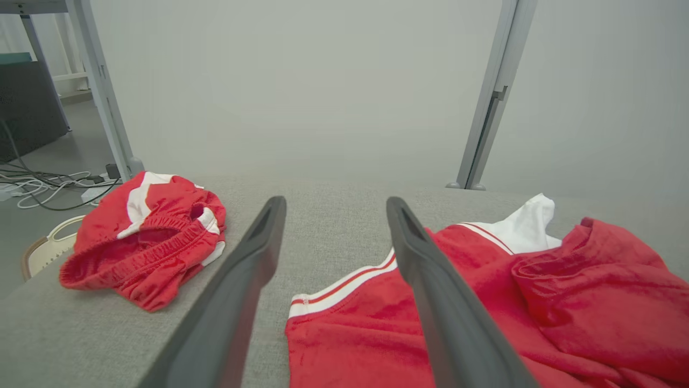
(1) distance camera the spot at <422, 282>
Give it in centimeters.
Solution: Around 7.2 centimeters.
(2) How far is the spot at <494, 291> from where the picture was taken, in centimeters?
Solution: Its depth is about 21.2 centimeters.
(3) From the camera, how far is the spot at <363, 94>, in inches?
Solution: Somewhere near 25.1 inches.
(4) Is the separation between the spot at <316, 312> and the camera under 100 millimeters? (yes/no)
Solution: No
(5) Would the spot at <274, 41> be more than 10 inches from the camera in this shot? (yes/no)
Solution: Yes
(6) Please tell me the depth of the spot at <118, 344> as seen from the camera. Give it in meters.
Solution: Depth: 0.189 meters.
